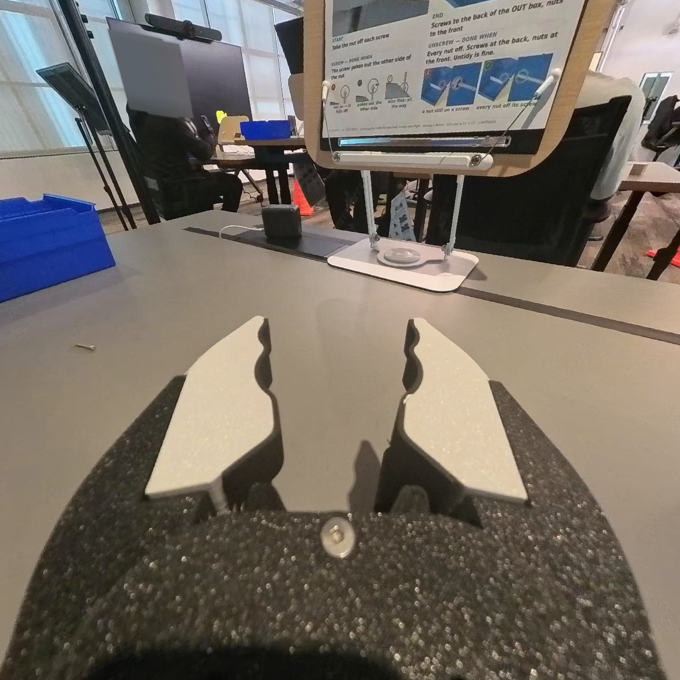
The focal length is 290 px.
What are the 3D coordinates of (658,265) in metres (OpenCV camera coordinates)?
(1.047, -0.246, 0.937)

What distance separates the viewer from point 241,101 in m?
4.142

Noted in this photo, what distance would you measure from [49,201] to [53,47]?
5.175 m

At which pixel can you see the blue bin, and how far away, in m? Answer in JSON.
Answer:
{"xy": [51, 243], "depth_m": 0.433}

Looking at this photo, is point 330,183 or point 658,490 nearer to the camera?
point 658,490

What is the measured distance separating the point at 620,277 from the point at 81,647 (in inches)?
23.88

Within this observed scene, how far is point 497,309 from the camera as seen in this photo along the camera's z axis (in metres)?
0.363

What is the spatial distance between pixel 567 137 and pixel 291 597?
3.414ft

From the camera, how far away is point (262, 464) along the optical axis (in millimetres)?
69

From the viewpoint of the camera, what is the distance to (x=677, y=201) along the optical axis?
3.556 meters

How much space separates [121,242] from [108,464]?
75.4cm

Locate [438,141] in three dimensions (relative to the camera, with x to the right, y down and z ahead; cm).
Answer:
(12.1, -24.2, 34.8)

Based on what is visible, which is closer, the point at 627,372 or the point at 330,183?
the point at 627,372

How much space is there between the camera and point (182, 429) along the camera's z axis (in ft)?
0.237

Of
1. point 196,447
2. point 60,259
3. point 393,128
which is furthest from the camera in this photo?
point 60,259

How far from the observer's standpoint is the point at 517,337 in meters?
0.314

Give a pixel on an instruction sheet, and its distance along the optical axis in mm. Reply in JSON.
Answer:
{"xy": [432, 117], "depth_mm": 342}

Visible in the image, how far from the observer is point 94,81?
96.9 cm

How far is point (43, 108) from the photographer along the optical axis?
3.500m

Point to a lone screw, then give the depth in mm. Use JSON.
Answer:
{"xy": [85, 346], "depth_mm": 320}
